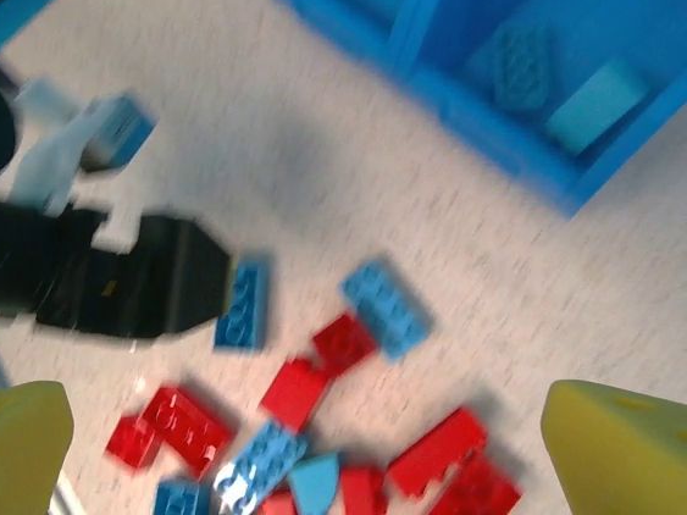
1. Sweeping across the picture rightward, which of the light blue brick @ (x=270, y=454) or the eight-stud blue brick @ (x=389, y=313) gets touched first?
A. the light blue brick
B. the eight-stud blue brick
A.
2. Poking the light blue brick @ (x=270, y=454) so it drifts toward the eight-stud blue brick @ (x=389, y=313): right or left side, as the camera sees it?
A. right
B. left
B.
3. With scissors working down from the picture's top, which of the eight-stud blue brick @ (x=389, y=313) or the light blue brick @ (x=270, y=454) do they reach first?
A. the eight-stud blue brick
B. the light blue brick
A.
